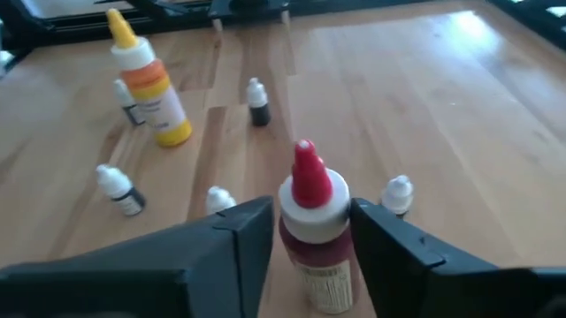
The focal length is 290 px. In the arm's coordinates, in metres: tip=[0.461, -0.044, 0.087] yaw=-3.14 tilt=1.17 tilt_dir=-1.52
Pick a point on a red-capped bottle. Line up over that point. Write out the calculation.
Red-capped bottle: at (313, 190)
Where the gripper would land: (316, 208)
Error right in the picture ≈ 0.000 m
Error up in the picture ≈ -0.003 m
Picture right, in the arm's axes = (cos(yaw), sin(yaw)) = (cos(-3.14), sin(-3.14)) = (-1.000, -0.002)
Picture up, in the arm's axes = (-sin(yaw), cos(yaw)) = (0.002, -1.000)
Move = error right · picture right + error up · picture up = 0.000 · (-1.000, -0.002) + (-0.003) · (0.002, -1.000) = (0.000, 0.003) m
Goal = tip + move = (0.461, -0.044) + (0.000, 0.003) = (0.461, -0.041) m
Length of the move = √(0.000² + 0.003²) = 0.003 m
Lined up already (within 0.02 m)? 0.003 < 0.02, so yes
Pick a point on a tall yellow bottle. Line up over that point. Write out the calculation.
Tall yellow bottle: at (144, 74)
Where the gripper would land: (316, 208)
Error right in the picture ≈ -0.126 m
Error up in the picture ≈ 0.143 m
Picture right, in the arm's axes = (cos(yaw), sin(yaw)) = (cos(-3.14), sin(-3.14)) = (-1.000, -0.002)
Picture up, in the arm's axes = (-sin(yaw), cos(yaw)) = (0.002, -1.000)
Move = error right · picture right + error up · picture up = -0.126 · (-1.000, -0.002) + 0.143 · (0.002, -1.000) = (0.126, -0.143) m
Goal = tip + move = (0.461, -0.044) + (0.126, -0.143) = (0.587, -0.187) m
Length of the move = √(0.126² + (-0.143)²) = 0.191 m
Lined up already (within 0.02 m)? 0.191 ≥ 0.02, so no
